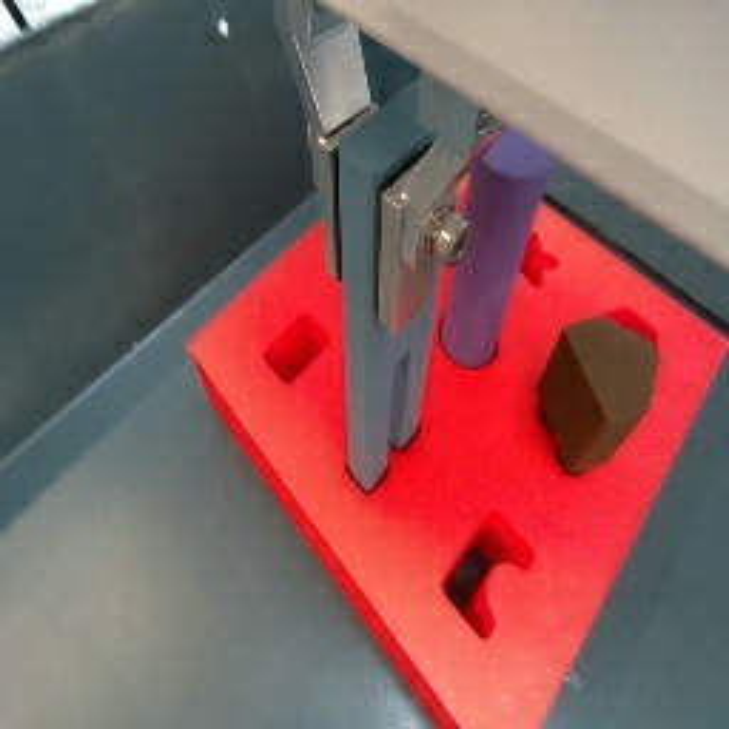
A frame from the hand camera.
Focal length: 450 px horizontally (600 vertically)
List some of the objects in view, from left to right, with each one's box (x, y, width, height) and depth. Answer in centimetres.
red foam block: [191, 208, 535, 521]; 24.8 cm
purple cylinder: [441, 131, 111, 236]; 17.5 cm
brown block: [538, 316, 120, 157]; 19.0 cm

